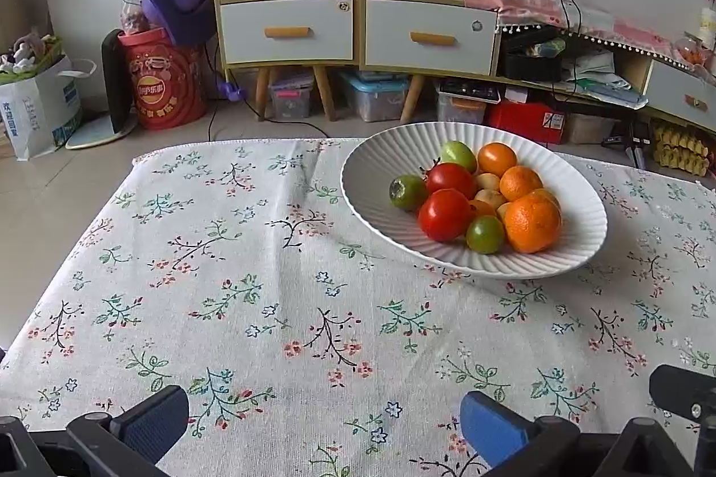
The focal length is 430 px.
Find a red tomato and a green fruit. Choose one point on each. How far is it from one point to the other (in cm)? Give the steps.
Red tomato: at (446, 213), depth ≈ 27.3 cm
Green fruit: at (409, 193), depth ≈ 30.0 cm
Gap across the image ≈ 2.8 cm
Depth gap = 30.0 − 27.3 = 2.7 cm
Straight-line distance = √(gap across the image² + depth gap²) = √(2.8² + 2.7²) = 3.9 cm
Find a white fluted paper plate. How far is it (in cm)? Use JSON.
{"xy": [402, 149], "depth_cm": 36.1}
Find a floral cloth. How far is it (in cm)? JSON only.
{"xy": [326, 358], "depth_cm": 25.3}
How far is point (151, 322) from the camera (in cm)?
27.4
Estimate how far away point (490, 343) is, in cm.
25.4
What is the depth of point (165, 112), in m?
1.214
